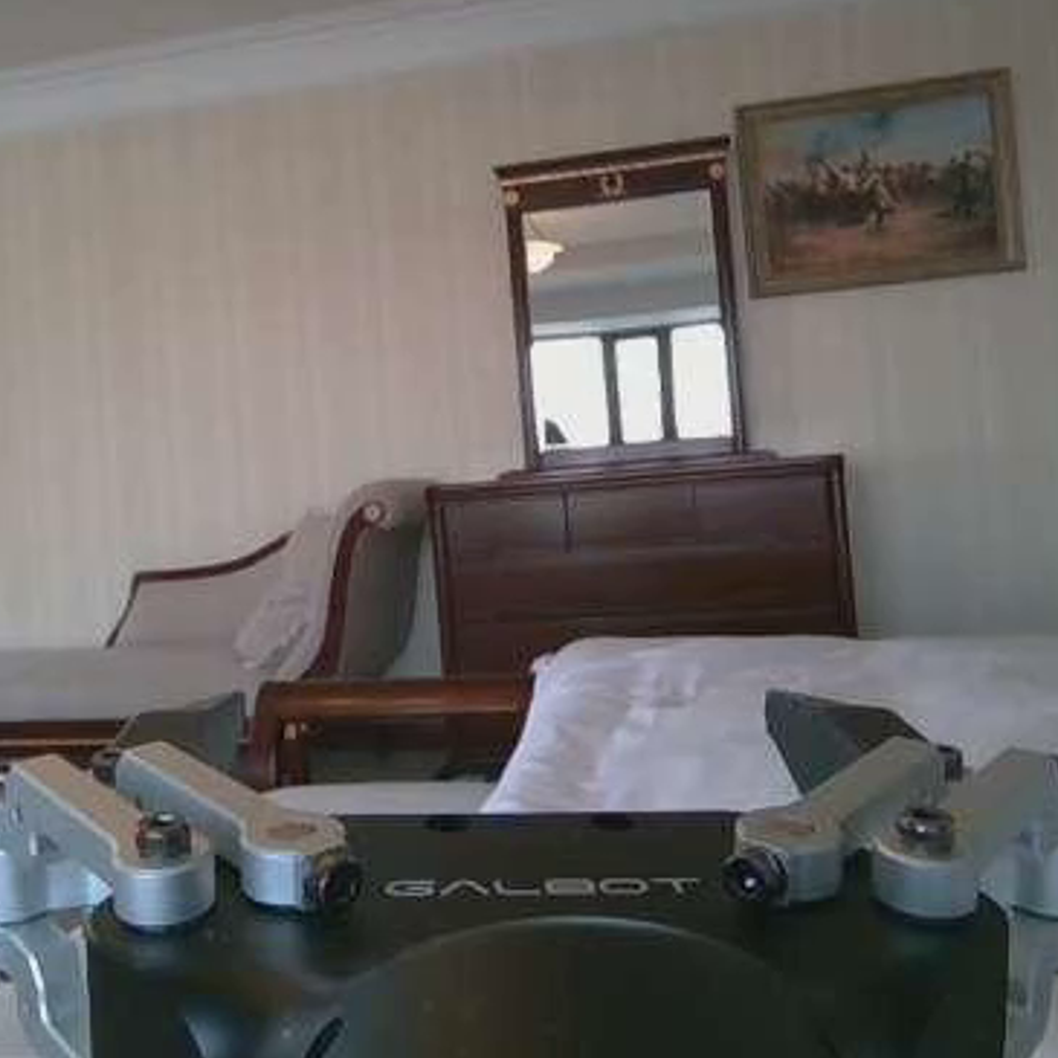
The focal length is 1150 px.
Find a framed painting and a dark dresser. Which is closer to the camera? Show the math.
Framed painting: at (888, 184), depth: about 341.1 cm
Dark dresser: at (726, 546), depth: about 307.4 cm
Comparison: 307.4 < 341.1
Answer: dark dresser
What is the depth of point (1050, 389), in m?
3.322
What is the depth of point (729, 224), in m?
3.514
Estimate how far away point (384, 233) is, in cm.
376.4
